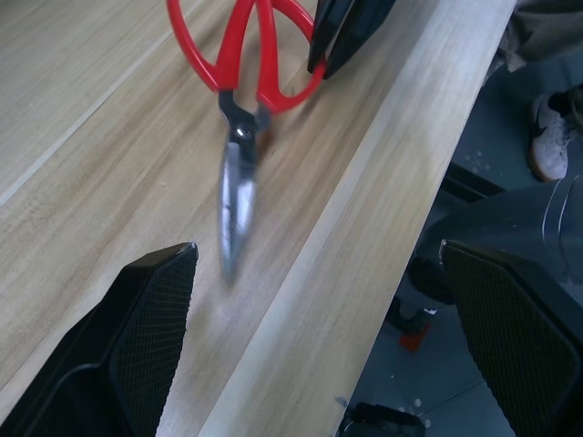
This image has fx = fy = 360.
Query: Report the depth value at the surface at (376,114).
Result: 21.8 cm
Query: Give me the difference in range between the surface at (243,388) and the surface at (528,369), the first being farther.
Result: 8.9 cm
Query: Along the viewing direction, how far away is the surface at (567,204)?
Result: 28.9 cm
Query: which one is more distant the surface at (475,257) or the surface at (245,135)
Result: the surface at (245,135)
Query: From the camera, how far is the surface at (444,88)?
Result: 23.6 cm
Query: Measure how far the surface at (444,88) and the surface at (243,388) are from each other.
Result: 21.6 cm
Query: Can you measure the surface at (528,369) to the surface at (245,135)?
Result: 15.1 cm
